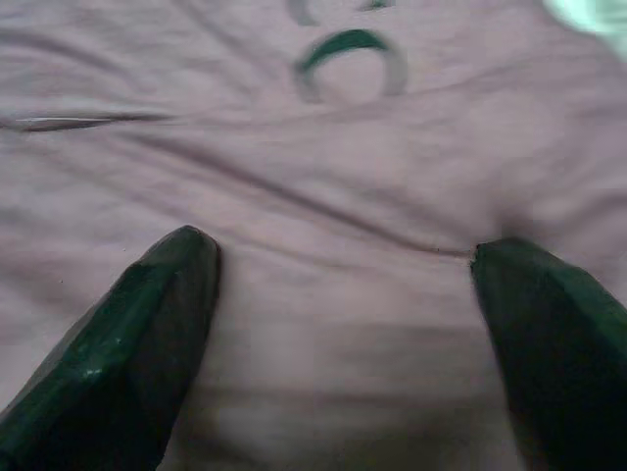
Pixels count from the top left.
What depth does the camera see the spot at (417, 38) at?

11.5 cm or so.

Estimate the camera's range to the spot at (433, 259).

I'd estimate 9.9 cm.

Given 6.5 cm, is the spot at (472, 330) nearer the camera than that?

no

i need the depth for the spot at (246, 343)

Maybe 9.2 cm.

What's the camera's distance to the spot at (326, 358)?

The spot at (326, 358) sits about 8.9 cm away.

what is distance of the spot at (484, 214) to the camera

9.8 cm or so.

Can you estimate how far the spot at (472, 330) is from the spot at (246, 343)?

Roughly 5.2 cm in a straight line.

What's the range from the camera to the spot at (515, 365)?

The depth is 7.7 cm.

